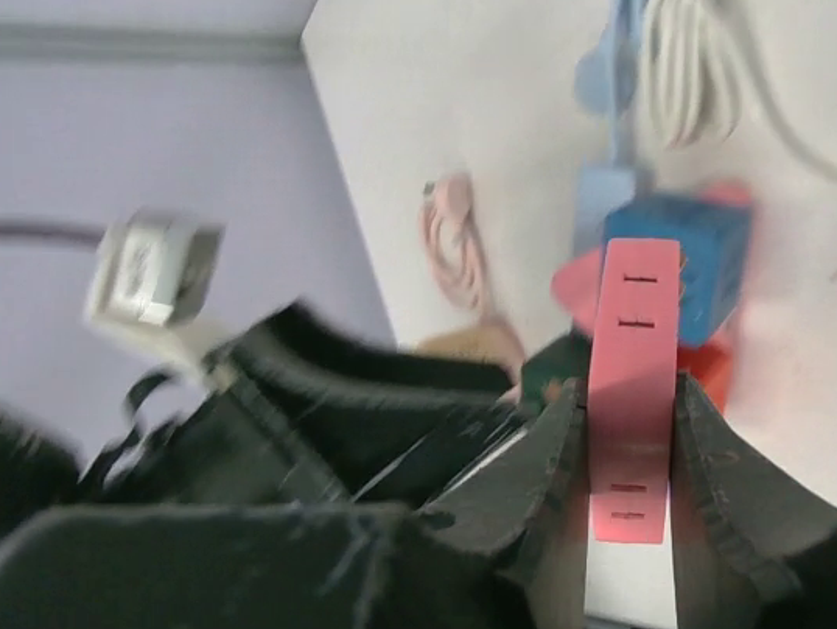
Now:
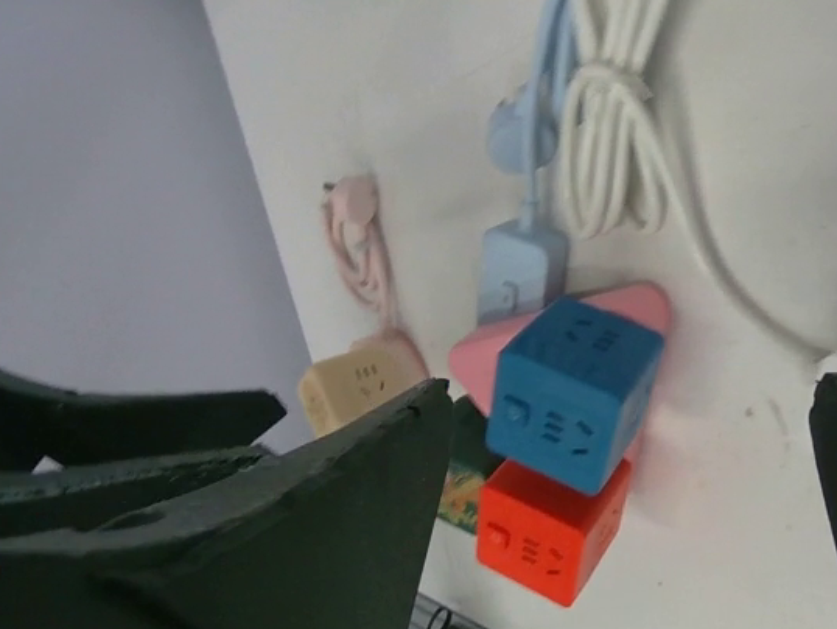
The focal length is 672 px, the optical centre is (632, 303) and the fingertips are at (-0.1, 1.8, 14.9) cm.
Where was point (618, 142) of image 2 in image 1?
[691, 48]
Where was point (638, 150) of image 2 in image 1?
[709, 51]
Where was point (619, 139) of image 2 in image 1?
[693, 45]
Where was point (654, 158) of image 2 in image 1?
[725, 50]
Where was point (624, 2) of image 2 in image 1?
out of view
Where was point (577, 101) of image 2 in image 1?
[653, 25]
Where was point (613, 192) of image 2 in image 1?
[691, 94]
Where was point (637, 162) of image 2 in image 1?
[709, 65]
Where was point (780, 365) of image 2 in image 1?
out of view
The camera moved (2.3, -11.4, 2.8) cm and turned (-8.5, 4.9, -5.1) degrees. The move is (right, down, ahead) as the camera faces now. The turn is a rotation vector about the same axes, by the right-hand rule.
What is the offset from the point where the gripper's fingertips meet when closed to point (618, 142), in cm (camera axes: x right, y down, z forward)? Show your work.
In image 1: (691, 48)
Lens distortion: small
Without the rotation = (691, 48) rotated by (8.5, -4.9, 5.1) degrees = (664, -68)
Shift in y = -68 − 142 = -210 px
Pixels from centre = -68 − 303 = -371 px
Depth = (focal length × move down − pixels from centre × move ahead) ÷ shift = (672 × (-11.4) − (-371) × 2.8) ÷ (-210) = (-7660.8 − (-1038.8)) ÷ (-210) = -6622 ÷ (-210) = 31.5 cm
Right of the camera = (x − centre x) × depth ÷ focal length = (618 − 632) × 31.5 ÷ 672 = -0.7 cm
Down from the camera = (y − centre y) × depth ÷ focal length = (142 − 303) × 31.5 ÷ 672 = -7.5 cm
Offset = (right, down, depth) − fingertips = (-0.7, -7.5, 31.5) − (-0.1, 1.8, 14.9) = (-0.6, -9.3, 16.6) cm
Between the fingers? no
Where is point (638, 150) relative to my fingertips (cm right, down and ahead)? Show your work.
In image 1: (709, 51)
Lens distortion: small
Without the rotation = (709, 51) rotated by (8.5, -4.9, 5.1) degrees = (683, -62)
Shift in y = -62 − 150 = -212 px
Pixels from centre = -62 − 303 = -365 px
Depth = (focal length × move down − pixels from centre × move ahead) ÷ shift = (672 × (-11.4) − (-365) × 2.8) ÷ (-212) = (-7660.8 − (-1022)) ÷ (-212) = -6638.8 ÷ (-212) = 31.3 cm
Right of the camera = (x − centre x) × depth ÷ focal length = (638 − 632) × 31.3 ÷ 672 = 0.3 cm
Down from the camera = (y − centre y) × depth ÷ focal length = (150 − 303) × 31.3 ÷ 672 = -7.1 cm
Offset = (right, down, depth) − fingertips = (0.3, -7.1, 31.3) − (-0.1, 1.8, 14.9) = (0.4, -8.9, 16.4) cm
Between the fingers? no
